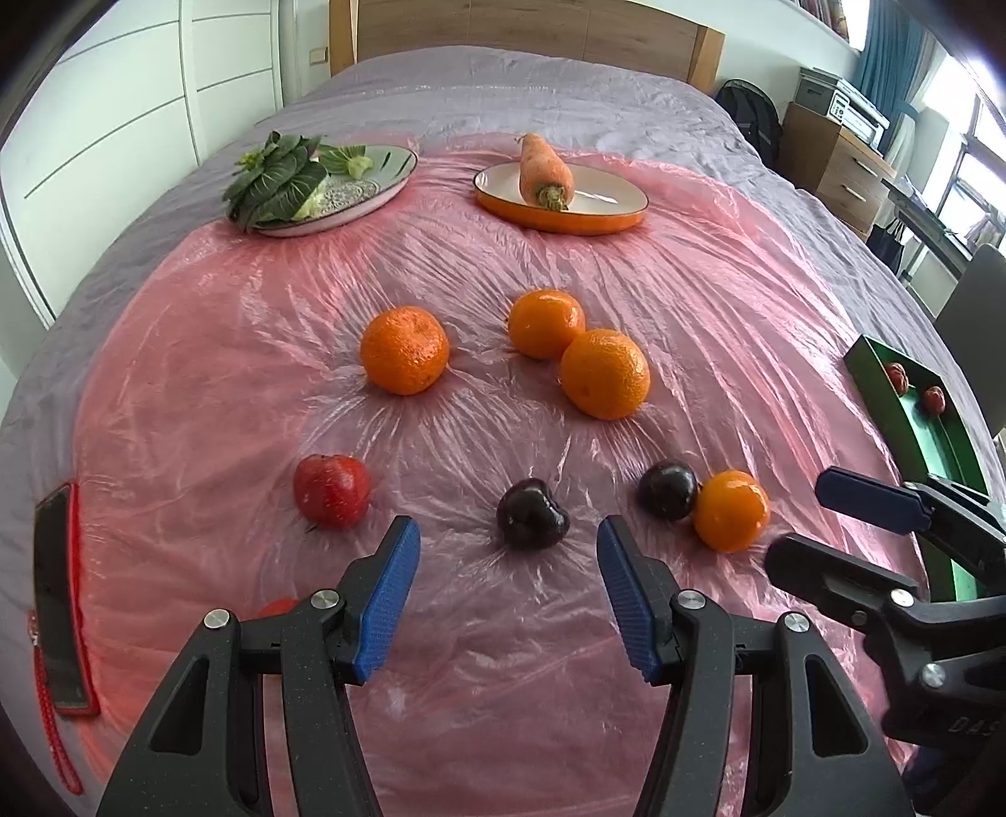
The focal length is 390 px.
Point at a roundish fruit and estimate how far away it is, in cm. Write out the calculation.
Position in the image: (532, 522)
Edges: (508, 489), (549, 546)
Span in the image = √((549 - 508)² + (546 - 489)²) = 70 px
True span ≈ 2.7 cm
Depth = focal length × true span / span in the image = 390 × 2.7 / 70 = 15.0 cm
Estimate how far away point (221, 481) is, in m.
0.143
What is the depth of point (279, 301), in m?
0.204
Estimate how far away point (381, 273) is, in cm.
23.2
